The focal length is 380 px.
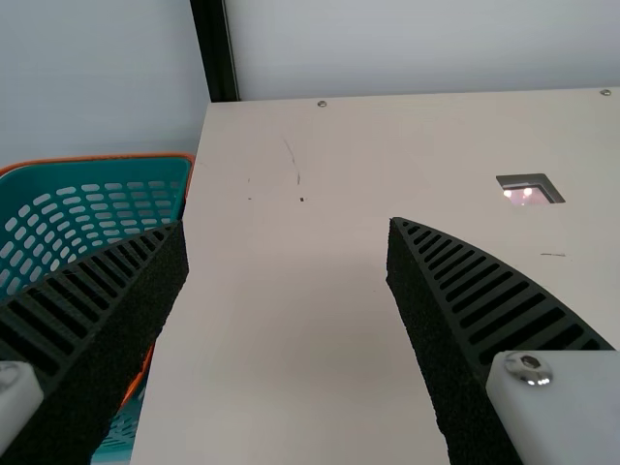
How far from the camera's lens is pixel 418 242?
0.12 metres

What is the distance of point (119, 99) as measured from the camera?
602mm

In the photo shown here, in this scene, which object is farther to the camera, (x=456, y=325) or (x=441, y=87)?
(x=441, y=87)

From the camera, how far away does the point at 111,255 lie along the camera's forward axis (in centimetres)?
10.7

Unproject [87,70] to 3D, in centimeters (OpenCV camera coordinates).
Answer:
(-33.6, -23.6, 56.5)

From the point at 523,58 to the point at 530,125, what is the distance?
0.487 ft

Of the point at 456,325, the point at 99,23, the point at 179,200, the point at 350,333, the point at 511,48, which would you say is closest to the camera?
the point at 456,325

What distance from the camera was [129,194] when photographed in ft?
1.94

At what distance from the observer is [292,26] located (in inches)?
20.96

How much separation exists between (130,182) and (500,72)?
60.8 cm

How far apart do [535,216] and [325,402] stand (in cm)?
29.4

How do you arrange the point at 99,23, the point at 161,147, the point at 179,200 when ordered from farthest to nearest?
the point at 161,147
the point at 99,23
the point at 179,200

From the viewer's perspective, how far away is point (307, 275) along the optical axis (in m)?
0.35

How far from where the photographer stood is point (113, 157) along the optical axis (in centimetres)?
56.0

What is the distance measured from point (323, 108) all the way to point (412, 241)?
1.522 feet

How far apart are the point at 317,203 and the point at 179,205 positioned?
0.17 meters

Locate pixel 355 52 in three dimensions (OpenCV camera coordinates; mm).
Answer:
(67, -260, 564)

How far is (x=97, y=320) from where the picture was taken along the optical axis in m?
0.09

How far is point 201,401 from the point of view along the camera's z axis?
277 mm

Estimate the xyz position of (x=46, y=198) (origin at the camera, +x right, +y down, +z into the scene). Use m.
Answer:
(-0.395, -0.042, 0.559)

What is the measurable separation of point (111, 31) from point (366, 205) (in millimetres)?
440

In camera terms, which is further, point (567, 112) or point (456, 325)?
point (567, 112)

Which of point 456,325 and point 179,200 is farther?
point 179,200
